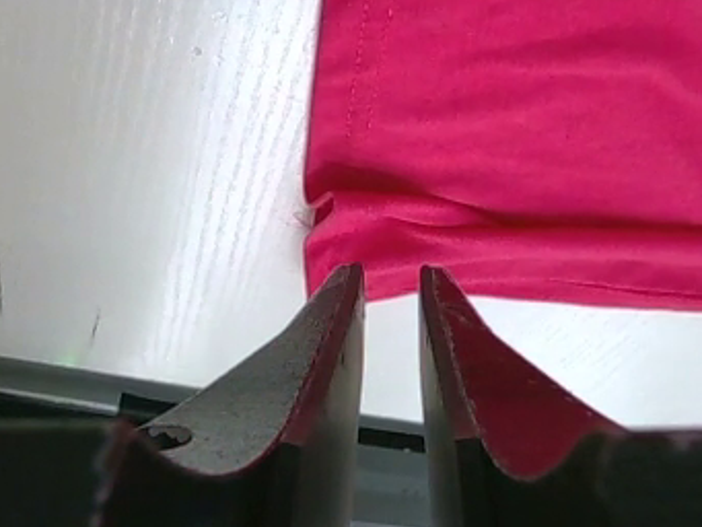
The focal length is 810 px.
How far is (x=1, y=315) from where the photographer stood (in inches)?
14.38

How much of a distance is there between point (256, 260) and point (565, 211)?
0.396ft

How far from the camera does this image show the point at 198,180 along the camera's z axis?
282 mm

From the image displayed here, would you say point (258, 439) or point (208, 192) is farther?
point (208, 192)

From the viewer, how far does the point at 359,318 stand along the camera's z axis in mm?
128

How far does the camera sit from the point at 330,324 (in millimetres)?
112

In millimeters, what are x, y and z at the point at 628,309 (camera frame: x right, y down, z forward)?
(119, 20, 343)

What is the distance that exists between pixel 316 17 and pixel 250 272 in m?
0.135

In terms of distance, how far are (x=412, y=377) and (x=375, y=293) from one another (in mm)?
98

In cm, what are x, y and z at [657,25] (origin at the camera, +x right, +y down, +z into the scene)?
(8.4, -6.5, 21.1)

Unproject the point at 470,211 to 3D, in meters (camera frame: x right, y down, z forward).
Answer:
(0.042, -0.018, 0.280)

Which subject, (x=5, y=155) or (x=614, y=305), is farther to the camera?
(x=614, y=305)

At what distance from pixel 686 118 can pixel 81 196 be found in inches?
8.16

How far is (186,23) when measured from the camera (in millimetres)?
225

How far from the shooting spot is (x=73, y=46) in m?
0.233

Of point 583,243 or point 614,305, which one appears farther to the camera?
point 614,305

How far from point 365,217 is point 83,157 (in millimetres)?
97

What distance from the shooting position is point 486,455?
2.64 inches

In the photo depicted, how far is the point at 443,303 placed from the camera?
0.120 meters

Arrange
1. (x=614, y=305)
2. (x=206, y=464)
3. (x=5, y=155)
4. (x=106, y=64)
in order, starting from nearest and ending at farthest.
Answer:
(x=206, y=464), (x=106, y=64), (x=5, y=155), (x=614, y=305)

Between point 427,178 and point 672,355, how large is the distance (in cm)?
17.9

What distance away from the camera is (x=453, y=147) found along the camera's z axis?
0.256 m

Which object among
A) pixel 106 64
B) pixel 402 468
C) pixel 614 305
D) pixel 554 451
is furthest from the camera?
pixel 402 468
